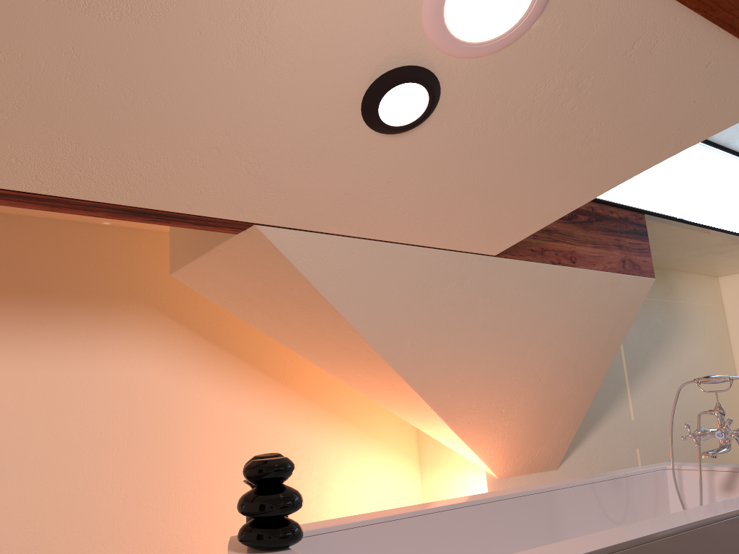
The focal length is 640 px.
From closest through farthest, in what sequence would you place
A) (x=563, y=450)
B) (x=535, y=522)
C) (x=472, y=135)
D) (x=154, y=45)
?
(x=154, y=45), (x=472, y=135), (x=535, y=522), (x=563, y=450)

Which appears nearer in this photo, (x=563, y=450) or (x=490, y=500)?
(x=490, y=500)

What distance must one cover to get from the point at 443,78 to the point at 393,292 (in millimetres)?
871

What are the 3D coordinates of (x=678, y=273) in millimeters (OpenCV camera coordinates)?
(2446, -229, 5069)

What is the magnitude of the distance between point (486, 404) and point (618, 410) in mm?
1593

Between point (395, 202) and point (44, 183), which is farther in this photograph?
point (395, 202)

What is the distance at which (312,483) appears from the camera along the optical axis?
3456 millimetres

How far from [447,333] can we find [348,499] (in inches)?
53.9

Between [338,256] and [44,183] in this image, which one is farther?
[338,256]

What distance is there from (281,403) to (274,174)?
1.81 meters

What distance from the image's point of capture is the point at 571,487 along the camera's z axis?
2356mm

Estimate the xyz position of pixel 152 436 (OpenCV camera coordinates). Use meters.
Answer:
(-1.02, 0.63, 3.01)

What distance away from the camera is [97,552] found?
280 centimetres

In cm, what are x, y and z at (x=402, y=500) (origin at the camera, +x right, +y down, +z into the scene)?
(19, 117, 378)

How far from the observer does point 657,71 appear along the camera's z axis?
6.86 feet

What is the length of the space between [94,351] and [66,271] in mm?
388

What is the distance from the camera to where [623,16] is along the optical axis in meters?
1.85

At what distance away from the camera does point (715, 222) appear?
3975mm

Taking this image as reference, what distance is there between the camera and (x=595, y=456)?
4022 millimetres

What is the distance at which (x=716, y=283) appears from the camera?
17.7ft

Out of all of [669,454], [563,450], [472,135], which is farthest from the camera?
[669,454]

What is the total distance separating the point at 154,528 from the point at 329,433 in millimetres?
1034

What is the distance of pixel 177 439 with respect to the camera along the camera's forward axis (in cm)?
308
